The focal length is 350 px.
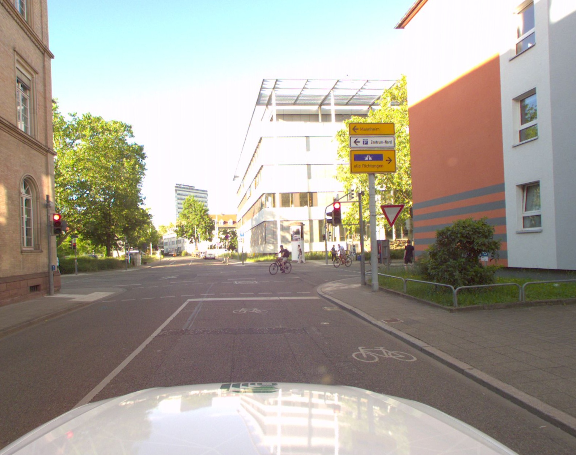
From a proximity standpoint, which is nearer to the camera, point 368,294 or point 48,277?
point 368,294

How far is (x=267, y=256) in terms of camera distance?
44068 millimetres

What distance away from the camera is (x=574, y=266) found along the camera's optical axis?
35.2 feet

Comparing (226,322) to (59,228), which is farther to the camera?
(59,228)

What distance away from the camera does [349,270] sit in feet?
74.3

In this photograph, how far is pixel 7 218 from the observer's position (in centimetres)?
1053

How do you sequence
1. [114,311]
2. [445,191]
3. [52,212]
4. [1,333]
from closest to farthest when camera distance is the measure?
[1,333]
[114,311]
[52,212]
[445,191]

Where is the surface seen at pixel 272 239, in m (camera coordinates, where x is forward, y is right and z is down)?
(47.33, -2.32, 1.64)

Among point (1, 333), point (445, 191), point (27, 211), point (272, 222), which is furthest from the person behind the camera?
point (272, 222)

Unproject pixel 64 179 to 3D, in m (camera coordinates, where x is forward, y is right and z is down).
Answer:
(27.94, -19.05, -4.02)

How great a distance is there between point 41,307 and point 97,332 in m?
4.60

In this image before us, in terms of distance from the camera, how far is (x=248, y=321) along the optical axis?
7573mm

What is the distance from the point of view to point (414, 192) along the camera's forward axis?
18.0 meters

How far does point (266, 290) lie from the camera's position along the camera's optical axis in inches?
516

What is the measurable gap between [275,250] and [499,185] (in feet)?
116

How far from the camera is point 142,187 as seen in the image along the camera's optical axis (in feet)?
115

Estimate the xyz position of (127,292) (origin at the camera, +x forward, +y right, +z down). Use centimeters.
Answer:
(1405, -690, 275)

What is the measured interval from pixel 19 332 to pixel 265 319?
552 cm

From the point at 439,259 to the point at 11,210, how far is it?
524 inches

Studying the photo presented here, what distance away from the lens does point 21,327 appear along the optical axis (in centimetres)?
736

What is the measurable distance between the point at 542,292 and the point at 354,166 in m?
5.79

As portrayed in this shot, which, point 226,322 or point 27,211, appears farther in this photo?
point 27,211

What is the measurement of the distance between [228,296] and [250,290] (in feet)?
6.07
